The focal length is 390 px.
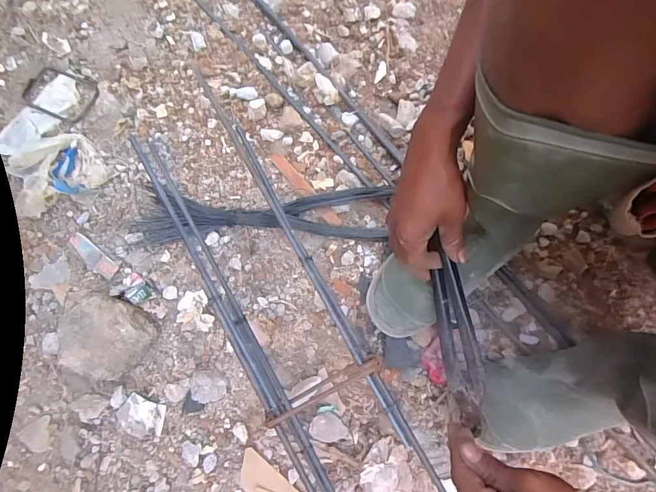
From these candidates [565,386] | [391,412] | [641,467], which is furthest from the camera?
[641,467]

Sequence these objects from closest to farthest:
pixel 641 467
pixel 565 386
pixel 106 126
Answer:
1. pixel 565 386
2. pixel 641 467
3. pixel 106 126

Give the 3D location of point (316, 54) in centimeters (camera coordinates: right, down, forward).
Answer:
(-1.7, -29.7, 60.9)

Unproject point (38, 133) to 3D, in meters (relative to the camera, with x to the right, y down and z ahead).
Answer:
(-0.425, -0.165, 0.576)

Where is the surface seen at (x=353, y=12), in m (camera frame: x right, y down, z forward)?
(0.041, -0.376, 0.631)

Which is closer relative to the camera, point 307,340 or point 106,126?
point 307,340

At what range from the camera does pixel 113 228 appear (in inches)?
22.17

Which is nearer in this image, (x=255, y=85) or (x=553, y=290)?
(x=553, y=290)

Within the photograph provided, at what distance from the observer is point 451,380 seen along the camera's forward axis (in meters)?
0.455

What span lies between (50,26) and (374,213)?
60.8 centimetres

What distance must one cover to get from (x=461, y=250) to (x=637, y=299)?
30.0cm

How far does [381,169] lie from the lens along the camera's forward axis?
58.1 centimetres

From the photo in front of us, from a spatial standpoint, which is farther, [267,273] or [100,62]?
[100,62]

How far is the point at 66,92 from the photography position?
1.985 ft

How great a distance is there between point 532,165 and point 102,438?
571 mm

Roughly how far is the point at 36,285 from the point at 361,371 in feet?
1.560

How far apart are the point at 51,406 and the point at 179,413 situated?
6.62 inches

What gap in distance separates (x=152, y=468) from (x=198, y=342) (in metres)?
0.158

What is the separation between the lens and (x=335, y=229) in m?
0.541

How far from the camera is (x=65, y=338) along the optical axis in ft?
1.596

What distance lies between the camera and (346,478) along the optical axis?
48.2 centimetres

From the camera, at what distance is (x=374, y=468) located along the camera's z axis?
46.6cm

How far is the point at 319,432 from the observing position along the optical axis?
0.489 meters
